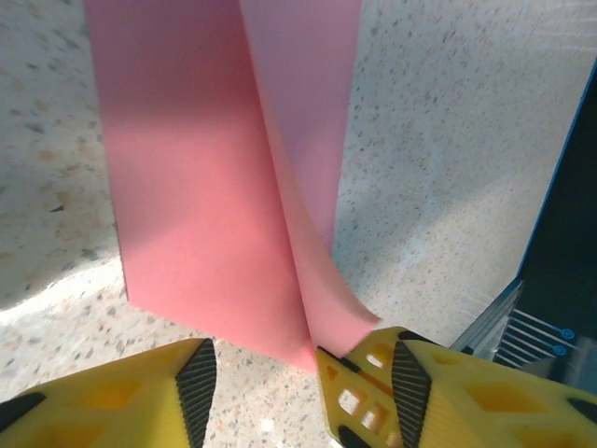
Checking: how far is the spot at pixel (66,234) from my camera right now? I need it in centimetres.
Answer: 9.7 centimetres or so.
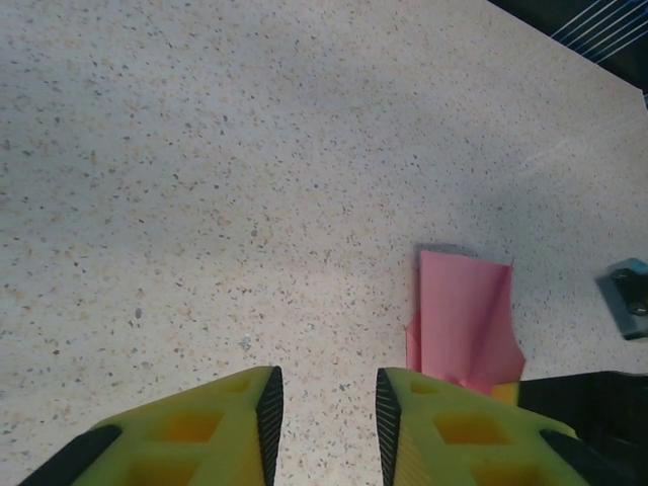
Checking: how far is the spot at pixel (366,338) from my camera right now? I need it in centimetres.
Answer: 28.1 centimetres or so.
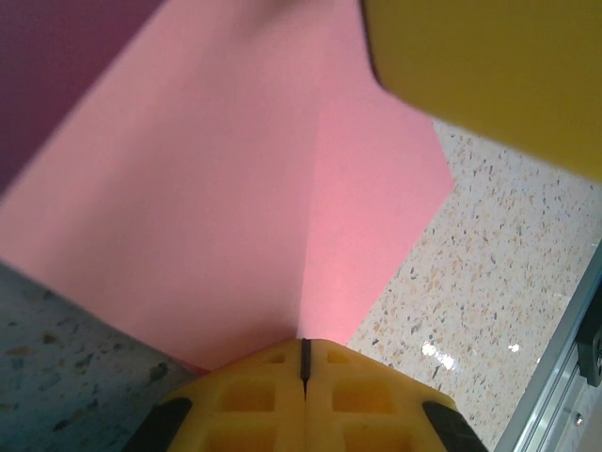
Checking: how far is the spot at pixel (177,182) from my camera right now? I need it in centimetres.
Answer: 6.8 centimetres or so.
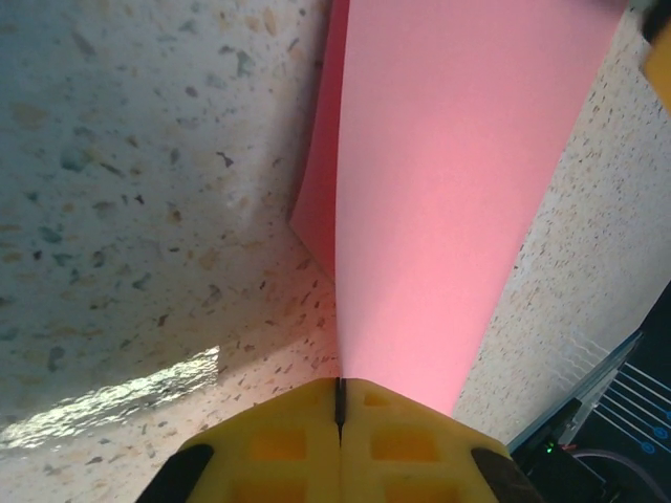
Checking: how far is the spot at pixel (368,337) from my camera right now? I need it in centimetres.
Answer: 11.8 centimetres or so.
